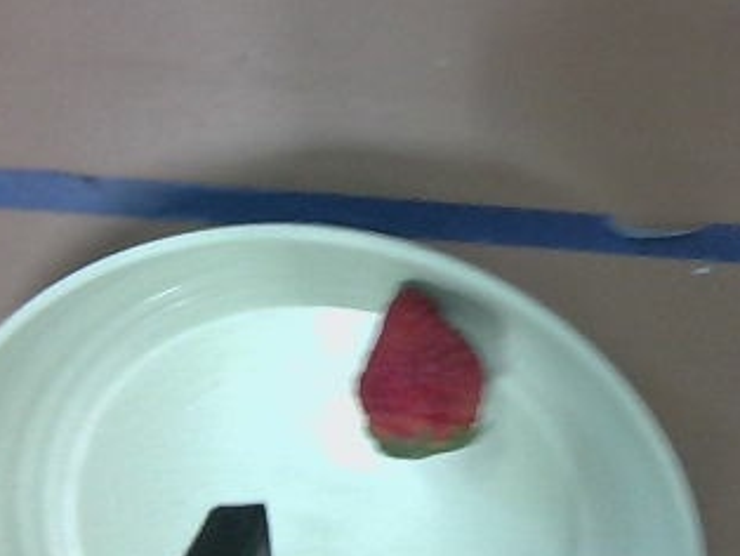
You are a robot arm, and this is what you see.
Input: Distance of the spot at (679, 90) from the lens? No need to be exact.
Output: approx. 235 millimeters
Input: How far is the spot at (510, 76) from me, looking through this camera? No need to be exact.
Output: approx. 241 millimeters
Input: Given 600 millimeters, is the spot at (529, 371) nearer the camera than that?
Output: yep
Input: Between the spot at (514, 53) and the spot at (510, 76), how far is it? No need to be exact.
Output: approx. 5 millimeters
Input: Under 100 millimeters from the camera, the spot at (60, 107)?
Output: nope
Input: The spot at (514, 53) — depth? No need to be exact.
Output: approx. 239 millimeters
